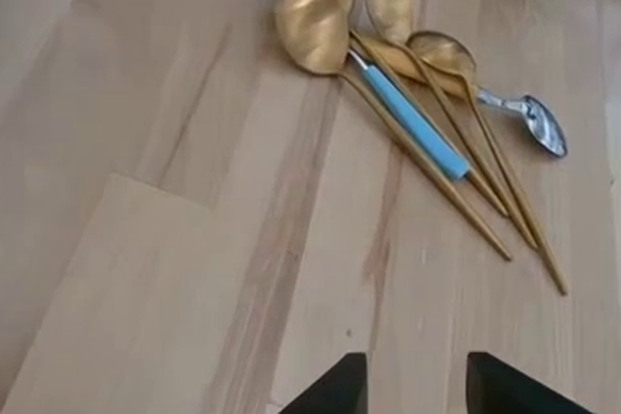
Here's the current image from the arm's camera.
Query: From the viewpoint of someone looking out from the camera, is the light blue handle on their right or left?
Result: Right
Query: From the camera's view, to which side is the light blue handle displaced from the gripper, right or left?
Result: Right
